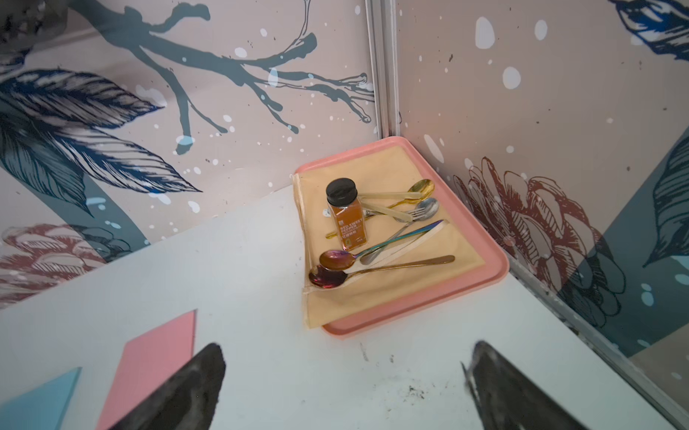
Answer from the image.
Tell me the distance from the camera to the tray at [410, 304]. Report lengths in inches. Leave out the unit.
13
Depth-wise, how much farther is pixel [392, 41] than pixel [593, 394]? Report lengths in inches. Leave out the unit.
9
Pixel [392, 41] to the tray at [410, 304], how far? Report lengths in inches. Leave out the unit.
17
